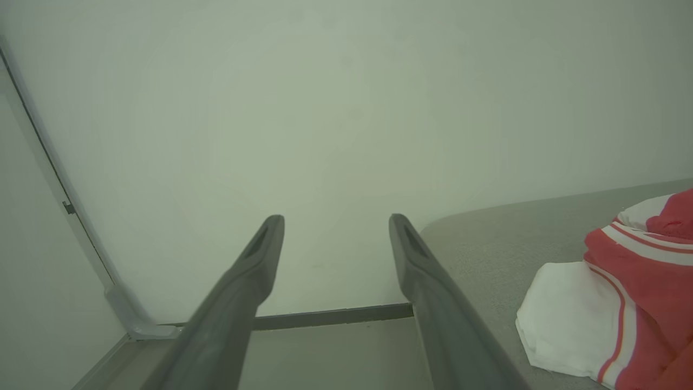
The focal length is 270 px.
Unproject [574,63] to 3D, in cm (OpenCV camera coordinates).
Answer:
(43.6, -28.9, 48.3)

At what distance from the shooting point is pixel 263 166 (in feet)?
2.063

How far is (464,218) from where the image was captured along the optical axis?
53.0 centimetres

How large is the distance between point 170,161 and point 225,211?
6.92 inches

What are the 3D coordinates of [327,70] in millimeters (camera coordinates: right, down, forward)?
(-39, -291, 533)

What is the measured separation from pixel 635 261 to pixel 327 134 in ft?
1.712

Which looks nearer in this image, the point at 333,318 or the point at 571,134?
the point at 571,134

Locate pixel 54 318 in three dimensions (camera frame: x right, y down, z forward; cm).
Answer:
(-74.6, 26.9, 62.7)

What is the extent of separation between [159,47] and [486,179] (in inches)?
29.99

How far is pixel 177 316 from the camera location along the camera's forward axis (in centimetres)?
84.6

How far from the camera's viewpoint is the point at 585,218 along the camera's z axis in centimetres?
40.5

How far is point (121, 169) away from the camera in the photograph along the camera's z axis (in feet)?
2.174

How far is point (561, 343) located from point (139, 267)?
38.97 inches

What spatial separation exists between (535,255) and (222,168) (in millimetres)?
650

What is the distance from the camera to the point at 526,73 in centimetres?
50.1

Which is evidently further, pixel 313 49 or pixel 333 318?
pixel 333 318

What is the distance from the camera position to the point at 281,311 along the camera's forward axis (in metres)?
0.801

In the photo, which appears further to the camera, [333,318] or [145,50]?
[333,318]

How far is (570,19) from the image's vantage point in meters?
0.454

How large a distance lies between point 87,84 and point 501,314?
0.931 m

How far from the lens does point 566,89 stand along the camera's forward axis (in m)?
0.504

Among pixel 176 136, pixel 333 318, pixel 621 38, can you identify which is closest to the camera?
pixel 621 38

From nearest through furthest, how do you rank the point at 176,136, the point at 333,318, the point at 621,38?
the point at 621,38 < the point at 176,136 < the point at 333,318
